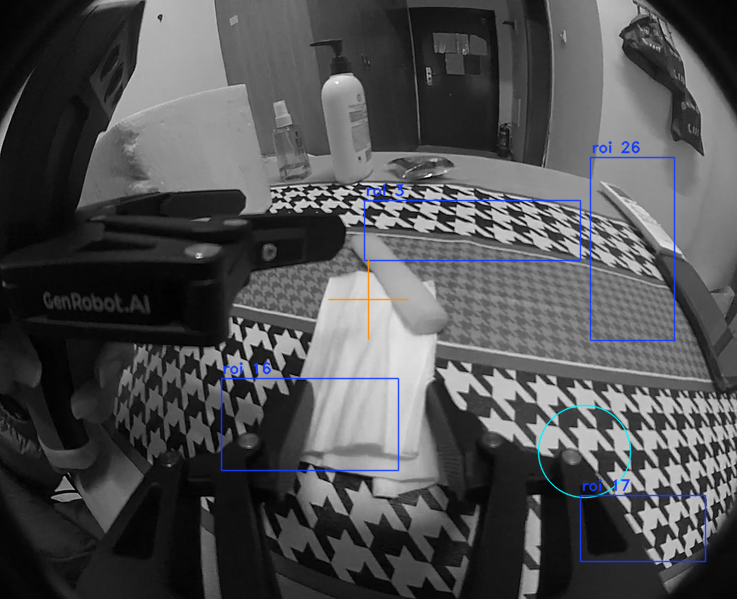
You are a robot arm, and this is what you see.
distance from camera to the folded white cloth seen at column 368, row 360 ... 5.3 inches.
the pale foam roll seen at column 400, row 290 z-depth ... 6.5 inches.
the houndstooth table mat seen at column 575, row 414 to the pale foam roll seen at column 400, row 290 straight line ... 4.8 inches.
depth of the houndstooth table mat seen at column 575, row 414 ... 4.2 inches.
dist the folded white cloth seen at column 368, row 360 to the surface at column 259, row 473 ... 3.1 inches.
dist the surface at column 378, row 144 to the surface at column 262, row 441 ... 89.3 inches.
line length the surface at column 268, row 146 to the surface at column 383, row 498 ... 68.2 inches.
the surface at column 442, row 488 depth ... 3.8 inches.
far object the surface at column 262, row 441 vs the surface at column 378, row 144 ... The surface at column 378, row 144.
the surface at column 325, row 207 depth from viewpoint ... 11.5 inches.
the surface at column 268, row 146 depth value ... 53.2 inches.
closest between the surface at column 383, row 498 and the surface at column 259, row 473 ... The surface at column 259, row 473.
